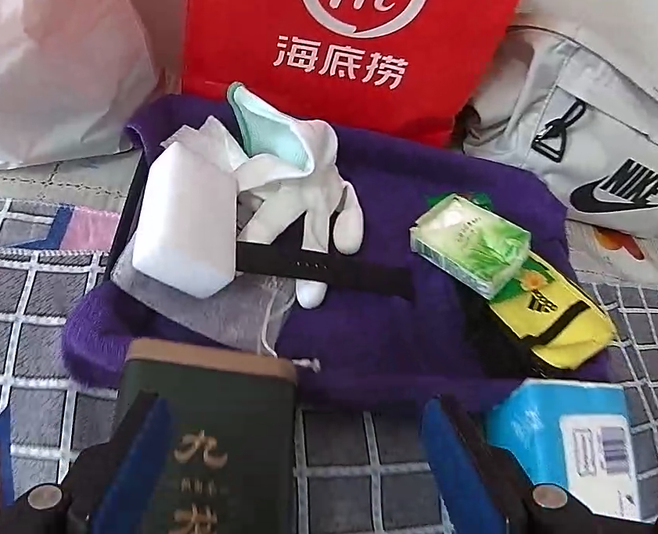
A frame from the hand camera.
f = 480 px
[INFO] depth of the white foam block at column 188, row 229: 0.248 meters
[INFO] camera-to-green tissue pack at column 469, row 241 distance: 0.323 meters
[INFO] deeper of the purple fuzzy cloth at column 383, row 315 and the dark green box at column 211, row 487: the purple fuzzy cloth
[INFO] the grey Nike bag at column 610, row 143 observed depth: 0.376 meters
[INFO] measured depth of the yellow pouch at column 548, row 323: 0.308 meters
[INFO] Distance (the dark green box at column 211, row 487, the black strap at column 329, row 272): 0.160 meters
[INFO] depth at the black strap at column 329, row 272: 0.300 meters
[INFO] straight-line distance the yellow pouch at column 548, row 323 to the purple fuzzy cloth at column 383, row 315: 0.117 meters
